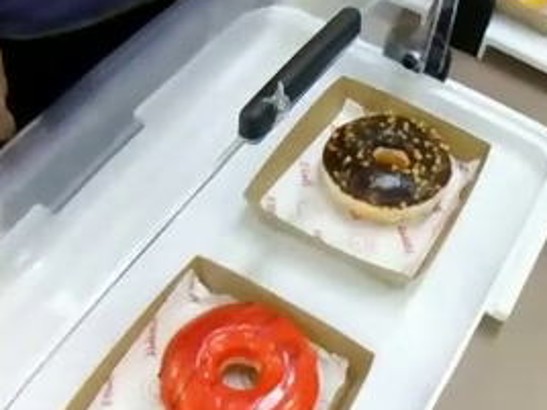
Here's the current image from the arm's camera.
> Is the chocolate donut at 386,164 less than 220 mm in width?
Yes
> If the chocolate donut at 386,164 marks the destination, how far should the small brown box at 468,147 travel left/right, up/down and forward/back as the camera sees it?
Left by 64 mm, down by 16 mm, back by 36 mm
